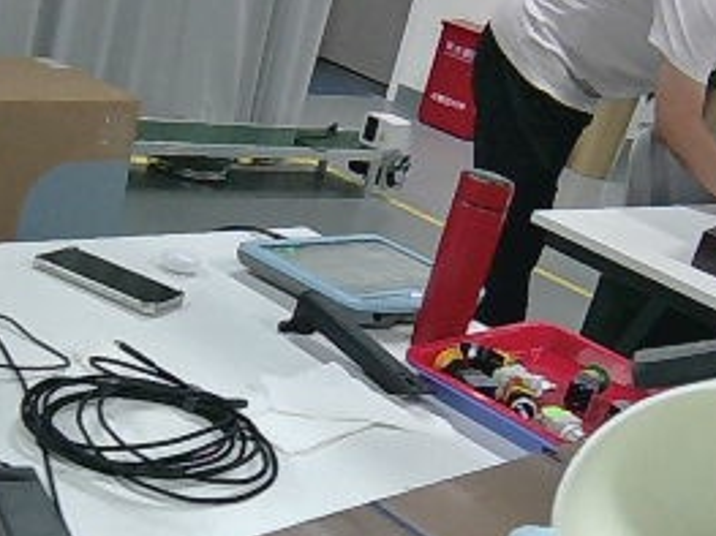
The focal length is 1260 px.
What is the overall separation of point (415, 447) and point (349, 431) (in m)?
0.068

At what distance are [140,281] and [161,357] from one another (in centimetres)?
18.4

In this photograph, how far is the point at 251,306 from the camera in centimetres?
150.2

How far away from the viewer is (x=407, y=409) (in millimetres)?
1335

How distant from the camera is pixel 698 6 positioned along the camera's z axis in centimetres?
259.7

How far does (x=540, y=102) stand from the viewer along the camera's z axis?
289.6 cm

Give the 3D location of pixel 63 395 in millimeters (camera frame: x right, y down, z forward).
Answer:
(-266, 115, 1129)

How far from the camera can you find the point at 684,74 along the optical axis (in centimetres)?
264.8

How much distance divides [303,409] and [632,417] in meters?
0.983

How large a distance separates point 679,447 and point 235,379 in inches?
40.08

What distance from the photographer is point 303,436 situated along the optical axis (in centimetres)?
120.6

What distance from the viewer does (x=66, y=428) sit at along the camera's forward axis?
1087mm

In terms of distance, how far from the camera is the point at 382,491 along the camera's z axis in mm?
1152

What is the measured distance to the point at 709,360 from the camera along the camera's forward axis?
0.319m

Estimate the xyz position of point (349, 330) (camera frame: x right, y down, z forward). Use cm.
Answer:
(-0.9, 7.1, 141.9)

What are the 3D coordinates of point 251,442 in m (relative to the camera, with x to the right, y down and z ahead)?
(-0.098, 0.161, 1.159)
